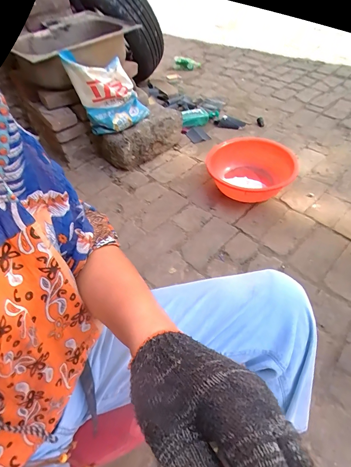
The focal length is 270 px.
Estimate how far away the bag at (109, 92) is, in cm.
117.5
